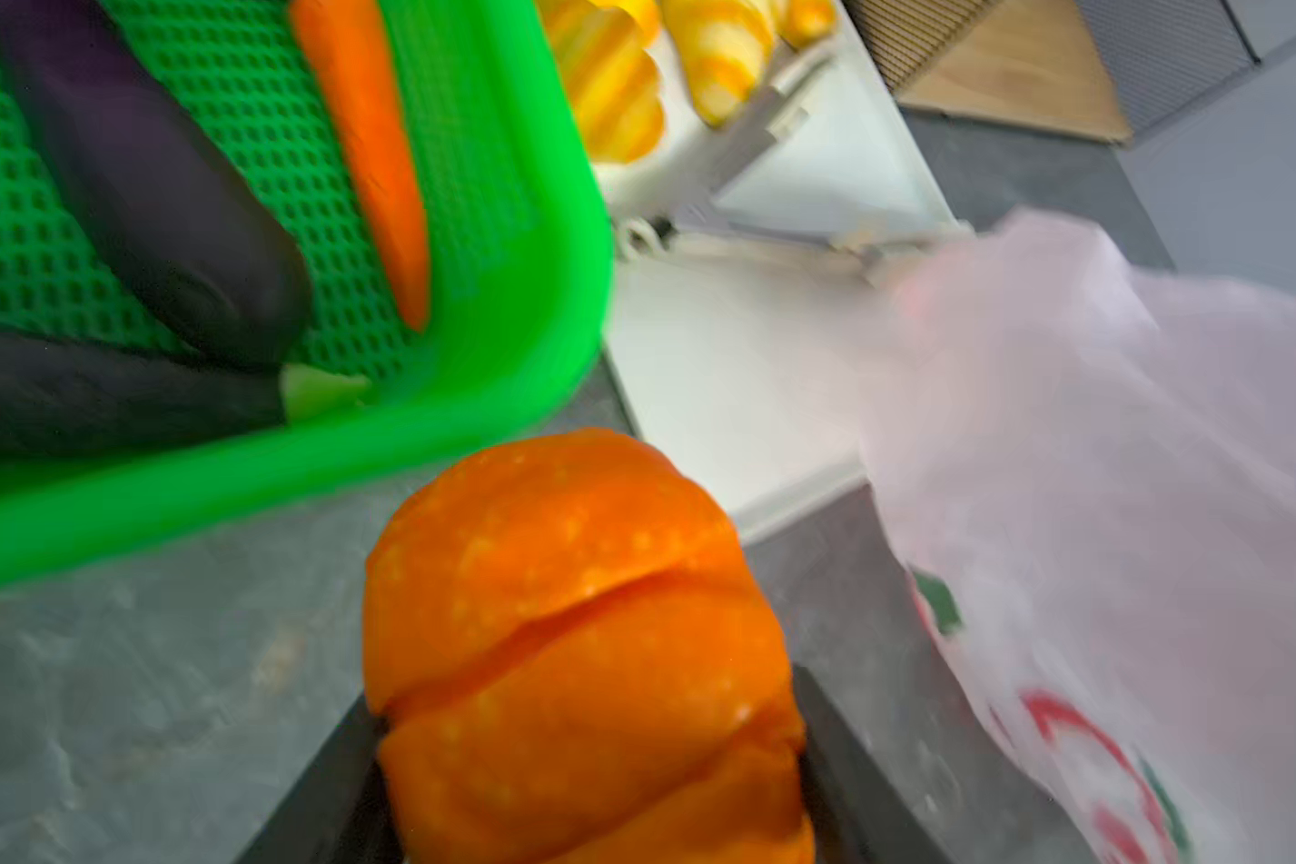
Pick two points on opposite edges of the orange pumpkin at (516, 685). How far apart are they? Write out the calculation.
Physical span ≈ 5.2 cm
Opposite edges: (368, 698), (789, 663)
Span in the image = √((789 - 368)² + (698 - 663)²) = 422 px
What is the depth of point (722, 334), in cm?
31.3
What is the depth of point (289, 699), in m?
0.208
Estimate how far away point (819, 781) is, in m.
0.071
